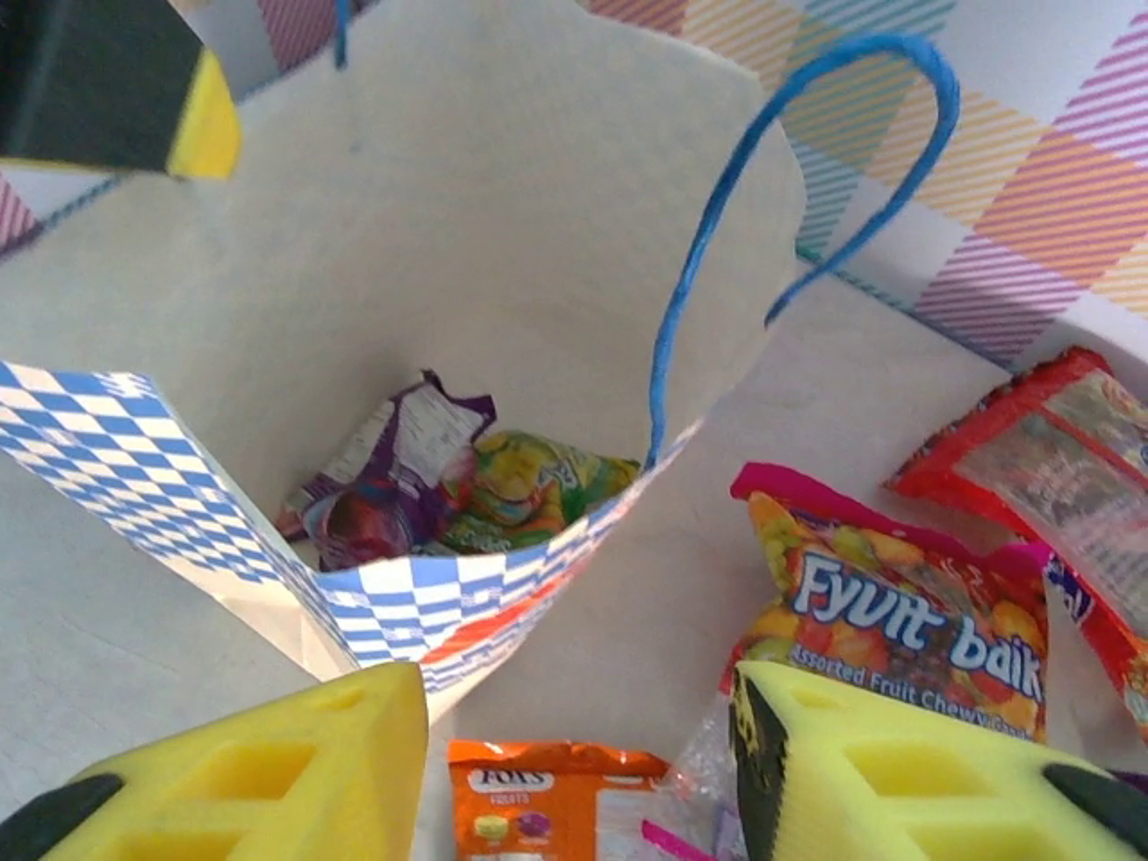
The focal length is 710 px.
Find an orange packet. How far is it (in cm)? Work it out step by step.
Location: (531, 799)
Edges: (454, 800), (646, 800)
Size in the image = 646 - 454 = 192 px
Physical size: about 10.0 cm
Depth = focal length * physical size / size in the image = 710 * 10.0 / 192 = 37.0 cm
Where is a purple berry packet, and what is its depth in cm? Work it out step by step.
Location: (391, 488)
Edges: (321, 559), (483, 396)
Size in the image = sqrt((483 - 321)^2 + (559 - 396)^2) = 230 px
Physical size: about 12.4 cm
Depth = focal length * physical size / size in the image = 710 * 12.4 / 230 = 38.3 cm
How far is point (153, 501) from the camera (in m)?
0.256
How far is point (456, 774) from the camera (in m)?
0.372
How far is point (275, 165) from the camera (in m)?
0.274
